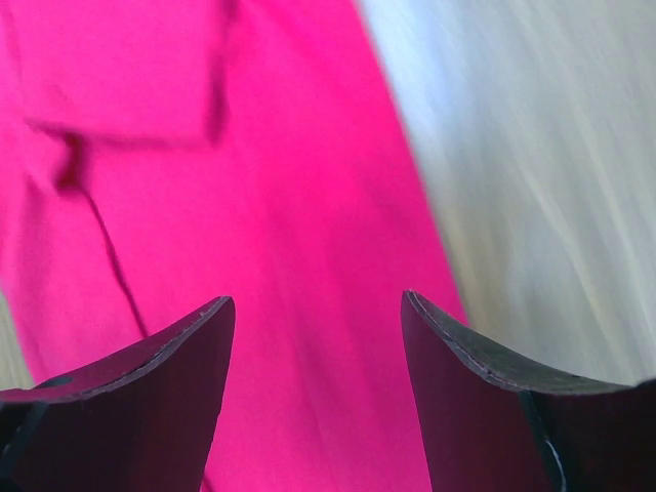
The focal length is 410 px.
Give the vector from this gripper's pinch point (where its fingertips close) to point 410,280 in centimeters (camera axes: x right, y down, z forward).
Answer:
(4.3, -0.4, 4.4)

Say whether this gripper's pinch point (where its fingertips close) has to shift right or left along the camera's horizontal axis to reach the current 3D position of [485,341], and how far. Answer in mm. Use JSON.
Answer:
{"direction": "right", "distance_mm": 42}

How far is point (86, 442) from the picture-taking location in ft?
0.20

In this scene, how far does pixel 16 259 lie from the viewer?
0.26 metres

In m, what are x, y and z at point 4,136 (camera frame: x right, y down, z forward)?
(-0.205, -0.071, 0.252)

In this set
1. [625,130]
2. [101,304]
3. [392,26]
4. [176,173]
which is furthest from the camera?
[101,304]

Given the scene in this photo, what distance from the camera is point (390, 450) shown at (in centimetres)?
20.3

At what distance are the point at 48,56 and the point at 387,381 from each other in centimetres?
26.0

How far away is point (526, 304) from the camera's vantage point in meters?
0.19

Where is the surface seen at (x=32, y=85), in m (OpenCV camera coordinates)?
(-0.168, -0.092, 0.226)

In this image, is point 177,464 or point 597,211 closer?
point 177,464

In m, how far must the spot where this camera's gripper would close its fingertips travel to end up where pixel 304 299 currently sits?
0.06

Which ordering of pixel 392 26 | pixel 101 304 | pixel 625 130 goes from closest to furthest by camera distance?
pixel 625 130 → pixel 392 26 → pixel 101 304

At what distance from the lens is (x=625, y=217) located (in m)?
0.17

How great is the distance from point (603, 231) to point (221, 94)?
19.3 centimetres

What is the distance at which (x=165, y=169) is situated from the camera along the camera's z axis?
0.747ft

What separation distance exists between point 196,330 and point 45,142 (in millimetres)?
203

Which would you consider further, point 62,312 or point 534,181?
point 62,312

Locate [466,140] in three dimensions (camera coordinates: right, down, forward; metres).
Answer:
(0.063, -0.050, 0.187)

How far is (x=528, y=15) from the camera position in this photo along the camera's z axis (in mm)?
175

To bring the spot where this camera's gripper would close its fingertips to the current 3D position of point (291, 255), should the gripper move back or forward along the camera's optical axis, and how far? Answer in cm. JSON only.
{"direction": "forward", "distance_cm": 6.1}

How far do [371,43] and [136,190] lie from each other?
15.3 centimetres

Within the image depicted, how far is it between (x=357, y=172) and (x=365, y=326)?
76 millimetres

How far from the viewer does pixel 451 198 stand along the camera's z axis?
0.19 metres

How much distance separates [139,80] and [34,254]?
13.3 cm

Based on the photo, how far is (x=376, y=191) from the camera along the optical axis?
0.19 meters

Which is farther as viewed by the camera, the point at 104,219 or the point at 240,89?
the point at 104,219
